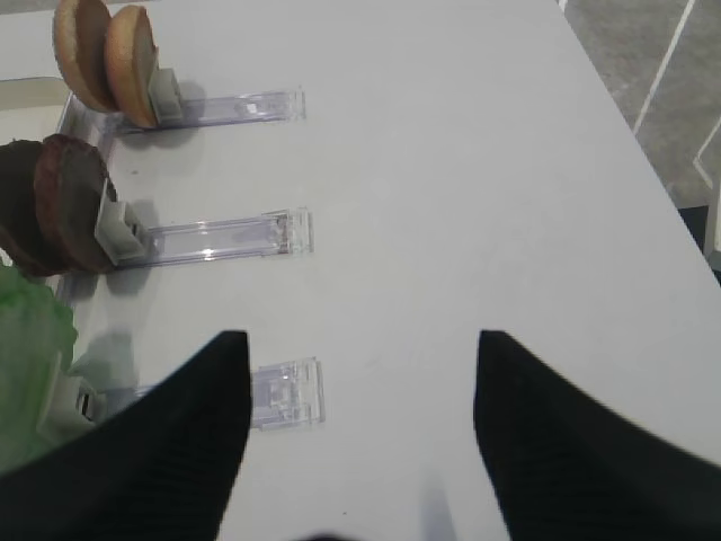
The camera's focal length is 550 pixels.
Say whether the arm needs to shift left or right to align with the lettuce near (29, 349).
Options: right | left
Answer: left
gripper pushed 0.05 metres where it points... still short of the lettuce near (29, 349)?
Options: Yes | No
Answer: Yes
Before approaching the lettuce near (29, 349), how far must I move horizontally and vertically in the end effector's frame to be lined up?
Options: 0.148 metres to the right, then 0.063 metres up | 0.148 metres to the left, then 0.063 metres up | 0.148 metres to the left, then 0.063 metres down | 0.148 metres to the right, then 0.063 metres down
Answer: 0.148 metres to the left, then 0.063 metres down
